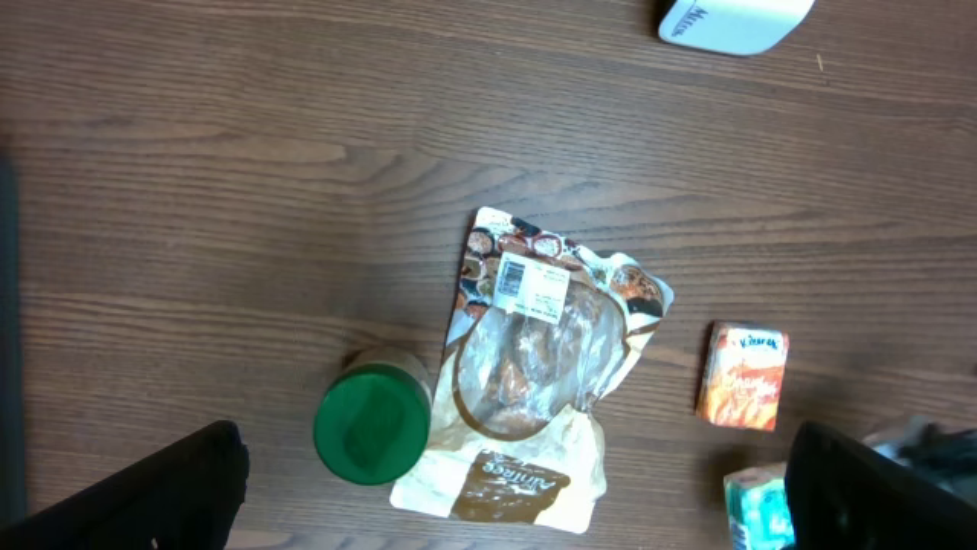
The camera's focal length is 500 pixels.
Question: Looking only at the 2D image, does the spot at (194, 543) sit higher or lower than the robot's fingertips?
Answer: Lower

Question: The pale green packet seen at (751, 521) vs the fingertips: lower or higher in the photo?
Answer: Lower

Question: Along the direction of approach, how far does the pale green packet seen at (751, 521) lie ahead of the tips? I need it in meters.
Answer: 0.164m

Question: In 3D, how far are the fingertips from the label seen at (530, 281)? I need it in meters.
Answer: 0.248m

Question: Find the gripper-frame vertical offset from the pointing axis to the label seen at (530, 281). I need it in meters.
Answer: Down by 0.081m

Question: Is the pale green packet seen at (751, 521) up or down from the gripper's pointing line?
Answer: Down

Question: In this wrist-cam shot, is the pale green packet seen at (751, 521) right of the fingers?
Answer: Yes

